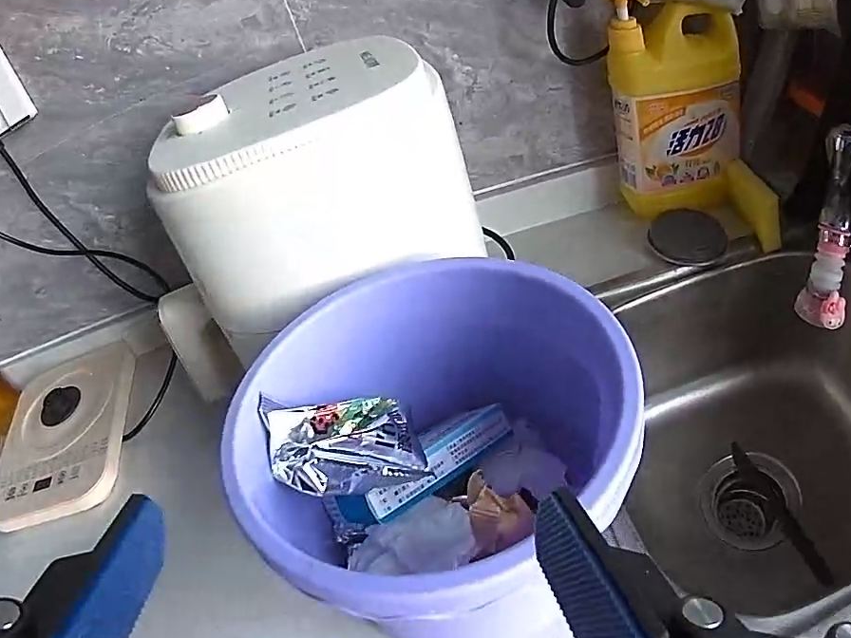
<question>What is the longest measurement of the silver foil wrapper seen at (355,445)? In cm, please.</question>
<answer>Approx. 7 centimeters</answer>
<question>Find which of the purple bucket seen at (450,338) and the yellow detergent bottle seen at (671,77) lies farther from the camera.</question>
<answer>The yellow detergent bottle</answer>
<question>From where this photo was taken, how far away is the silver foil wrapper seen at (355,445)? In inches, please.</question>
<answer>Approx. 11 inches</answer>
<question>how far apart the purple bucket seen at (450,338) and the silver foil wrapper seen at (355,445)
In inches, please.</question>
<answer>Approx. 4 inches</answer>
